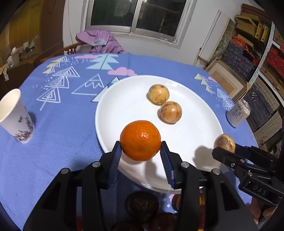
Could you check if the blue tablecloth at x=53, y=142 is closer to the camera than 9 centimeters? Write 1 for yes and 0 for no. 0
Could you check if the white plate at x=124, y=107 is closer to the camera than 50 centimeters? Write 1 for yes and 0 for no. 1
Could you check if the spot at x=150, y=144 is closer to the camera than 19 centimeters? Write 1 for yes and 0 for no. 1
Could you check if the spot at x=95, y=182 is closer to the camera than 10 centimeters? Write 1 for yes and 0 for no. 1
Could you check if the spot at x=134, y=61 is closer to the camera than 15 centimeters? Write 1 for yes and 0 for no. 0
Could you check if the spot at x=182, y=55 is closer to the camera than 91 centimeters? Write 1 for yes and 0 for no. 0
